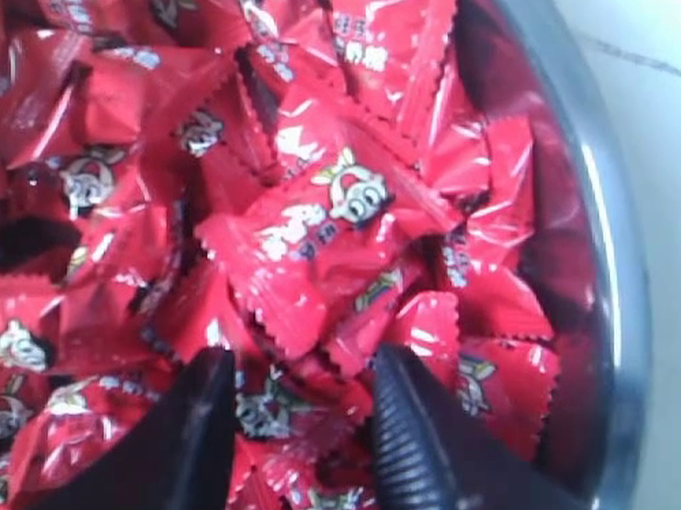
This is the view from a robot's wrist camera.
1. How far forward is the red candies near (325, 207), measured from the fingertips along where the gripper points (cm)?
1.6 centimeters
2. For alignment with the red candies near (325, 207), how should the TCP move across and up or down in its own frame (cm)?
right: 0.4 centimeters, up: 2.9 centimeters
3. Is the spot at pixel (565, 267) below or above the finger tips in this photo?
above
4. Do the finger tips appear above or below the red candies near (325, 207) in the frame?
below
